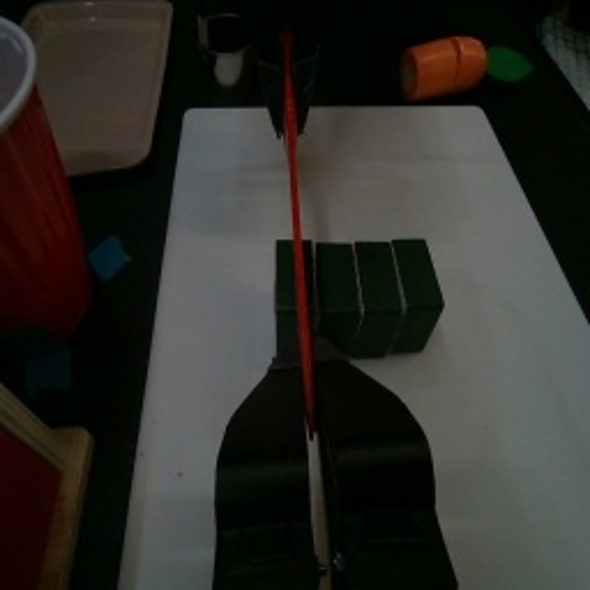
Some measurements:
In the depth comparison of the white cutting board at (390,176) and the spot at pixel (125,381), the closer one is the spot at pixel (125,381).
Straight-line distance, the pink tray at (102,84) to the white cutting board at (390,176): 22.5 cm.
Comparing the pink tray at (102,84) with the spot at pixel (162,501), the nearer to the camera is the spot at pixel (162,501).
The spot at pixel (162,501) and the orange toy at (450,65) are 29.5 cm apart.
Measured from the camera, the spot at pixel (436,293) is 16.1 cm away.
The z-distance from the camera to the orange toy at (450,65) is 27.3 cm.
